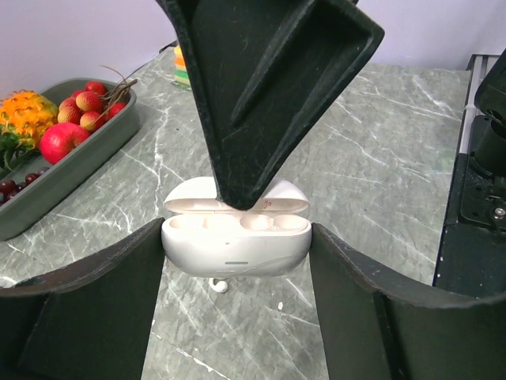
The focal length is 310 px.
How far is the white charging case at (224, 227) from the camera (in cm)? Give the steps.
Real size ≈ 6.4 cm
Opposite edges: (162, 226), (311, 230)
Size in pixels = √((311 - 162)² + (230 - 226)²) = 149 px
Depth = focal length × real size / size in pixels = 310 × 6.4 / 149 = 13.3 cm
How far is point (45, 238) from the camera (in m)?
0.45
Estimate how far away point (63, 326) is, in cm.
6.5
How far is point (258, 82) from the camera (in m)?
0.10
